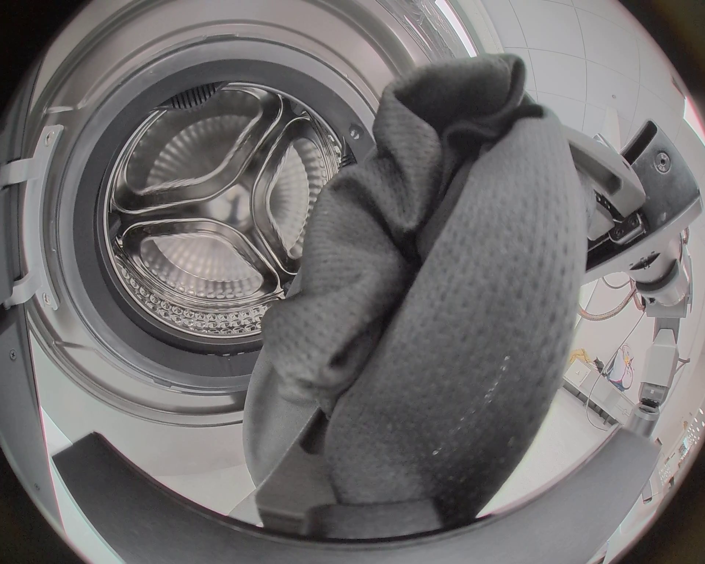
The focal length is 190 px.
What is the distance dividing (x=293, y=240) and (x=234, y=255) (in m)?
0.152

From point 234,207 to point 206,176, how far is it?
8.3 cm

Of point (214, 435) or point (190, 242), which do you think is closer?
point (214, 435)

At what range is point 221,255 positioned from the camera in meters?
0.367

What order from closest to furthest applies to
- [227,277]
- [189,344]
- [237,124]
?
1. [189,344]
2. [237,124]
3. [227,277]

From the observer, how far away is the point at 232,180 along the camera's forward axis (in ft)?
0.997

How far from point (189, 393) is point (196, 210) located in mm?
322

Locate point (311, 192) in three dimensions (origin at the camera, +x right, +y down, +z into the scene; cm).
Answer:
(-10.1, -22.4, 44.4)

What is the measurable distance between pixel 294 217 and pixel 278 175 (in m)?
0.109

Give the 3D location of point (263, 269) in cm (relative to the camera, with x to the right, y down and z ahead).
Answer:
(-21.9, -3.1, 44.7)

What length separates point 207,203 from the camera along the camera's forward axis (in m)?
0.297

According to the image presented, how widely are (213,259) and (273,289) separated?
171mm

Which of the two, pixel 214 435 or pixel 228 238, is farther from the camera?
pixel 228 238

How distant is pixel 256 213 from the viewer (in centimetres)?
36.6

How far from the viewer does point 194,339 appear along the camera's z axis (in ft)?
0.622

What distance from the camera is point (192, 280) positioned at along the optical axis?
0.334 metres

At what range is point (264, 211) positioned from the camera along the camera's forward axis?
376 mm

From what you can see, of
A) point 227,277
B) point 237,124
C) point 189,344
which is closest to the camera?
point 189,344

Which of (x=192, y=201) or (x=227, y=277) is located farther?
(x=227, y=277)

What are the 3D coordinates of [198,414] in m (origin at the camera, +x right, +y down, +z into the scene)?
(-0.186, 0.160, 0.161)

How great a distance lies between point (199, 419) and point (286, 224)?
0.414 metres

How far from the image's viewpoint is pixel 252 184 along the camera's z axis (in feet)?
1.089

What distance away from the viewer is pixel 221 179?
291 mm
